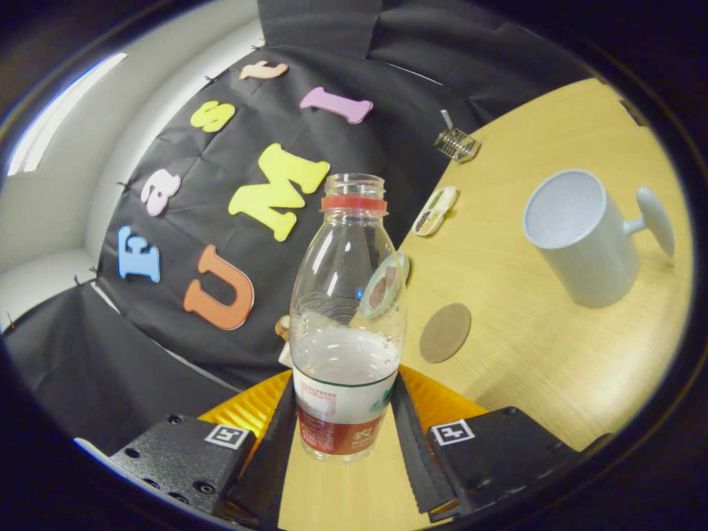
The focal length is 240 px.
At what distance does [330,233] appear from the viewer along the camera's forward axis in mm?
107

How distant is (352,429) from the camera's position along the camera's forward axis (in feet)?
0.337

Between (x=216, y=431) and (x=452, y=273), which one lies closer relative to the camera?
(x=216, y=431)

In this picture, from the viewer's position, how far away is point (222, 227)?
31.89 inches

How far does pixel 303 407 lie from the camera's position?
109 mm

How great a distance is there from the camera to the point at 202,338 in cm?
80.8

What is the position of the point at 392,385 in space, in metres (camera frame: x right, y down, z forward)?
(0.022, 0.075, 0.116)

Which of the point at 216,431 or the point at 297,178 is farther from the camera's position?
the point at 297,178

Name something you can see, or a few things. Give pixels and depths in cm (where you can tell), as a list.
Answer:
- cup [580,236]
- round brown coaster [445,332]: 34.5 cm
- bottle [346,316]: 10.0 cm
- counter [548,383]

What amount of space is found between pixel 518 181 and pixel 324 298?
49.6 centimetres

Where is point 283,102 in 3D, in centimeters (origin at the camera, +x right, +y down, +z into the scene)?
(-28.6, -81.5, 77.6)

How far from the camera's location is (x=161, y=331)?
2.524 feet

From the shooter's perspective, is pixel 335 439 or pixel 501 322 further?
pixel 501 322

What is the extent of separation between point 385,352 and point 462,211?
546 millimetres

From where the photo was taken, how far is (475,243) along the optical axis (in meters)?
0.427

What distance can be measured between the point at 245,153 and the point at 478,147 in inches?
33.78

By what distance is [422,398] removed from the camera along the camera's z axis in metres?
0.098

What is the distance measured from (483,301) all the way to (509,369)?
0.137 metres
